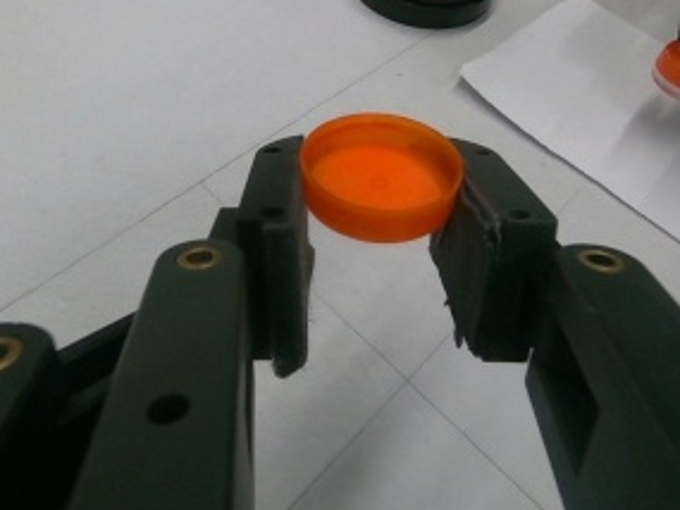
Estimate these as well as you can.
Quick check: the round orange cap wider than 1.9 centimeters? (yes/no)
yes
Tell me how far into the scene the round orange cap sits, measured from the camera. I need it in cm.
It's 10 centimeters away.
